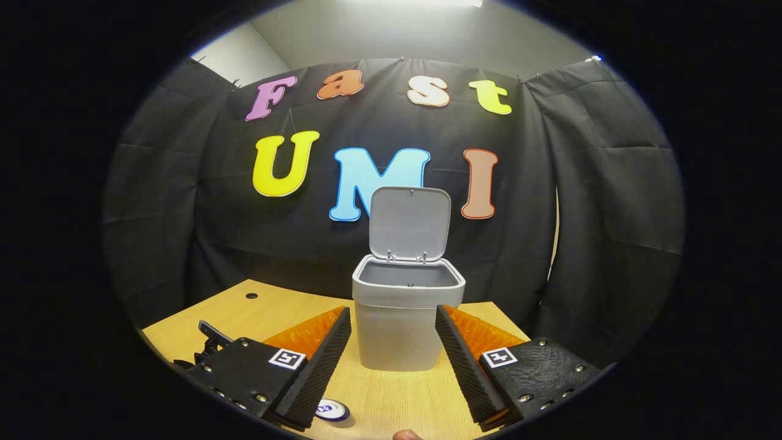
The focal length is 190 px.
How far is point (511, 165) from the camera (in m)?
0.643
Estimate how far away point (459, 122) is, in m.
0.636
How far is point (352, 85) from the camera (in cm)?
63.2
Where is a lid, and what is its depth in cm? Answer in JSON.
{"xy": [411, 209], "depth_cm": 45.0}
